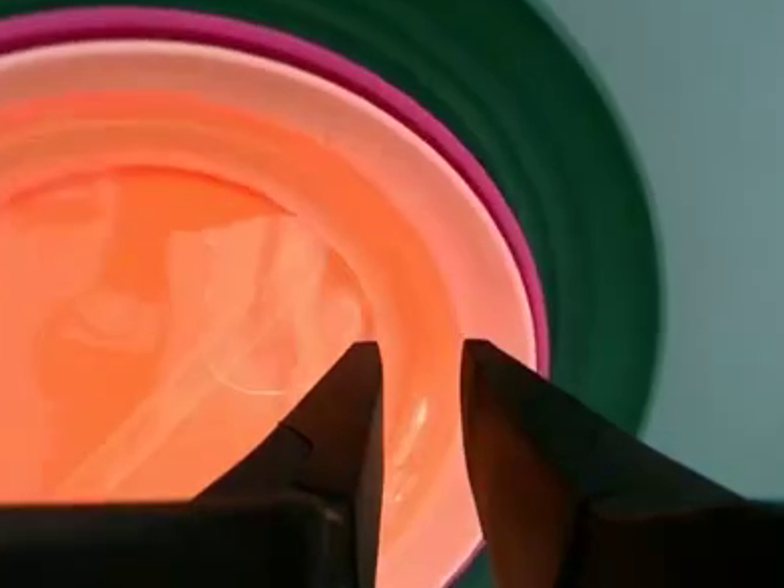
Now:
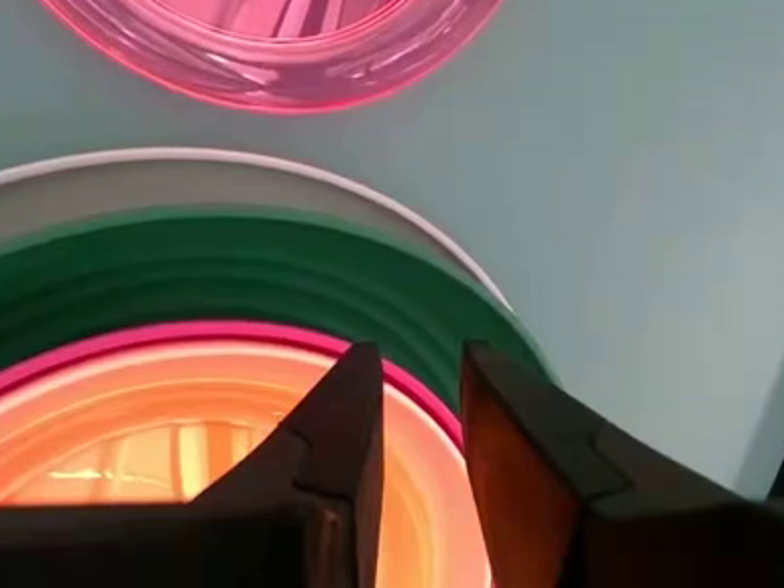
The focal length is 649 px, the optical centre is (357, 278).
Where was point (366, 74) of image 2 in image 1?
out of view
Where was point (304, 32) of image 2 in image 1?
out of view
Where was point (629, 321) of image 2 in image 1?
[718, 6]
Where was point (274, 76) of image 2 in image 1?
out of view
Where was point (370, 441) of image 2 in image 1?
on the gripper
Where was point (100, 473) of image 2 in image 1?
[14, 242]
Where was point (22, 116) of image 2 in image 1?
out of view
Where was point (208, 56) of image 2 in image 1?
out of view
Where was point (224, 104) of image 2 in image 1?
out of view
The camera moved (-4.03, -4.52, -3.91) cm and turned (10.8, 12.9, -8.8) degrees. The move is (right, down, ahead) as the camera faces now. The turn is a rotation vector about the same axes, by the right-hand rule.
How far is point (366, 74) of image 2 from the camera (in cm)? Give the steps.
Match in image 1: out of view, so can't triangulate
Estimated depth ≈ 18.5 cm
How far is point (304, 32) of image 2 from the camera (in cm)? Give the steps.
Match in image 1: out of view, so can't triangulate
Estimated depth ≈ 17.8 cm
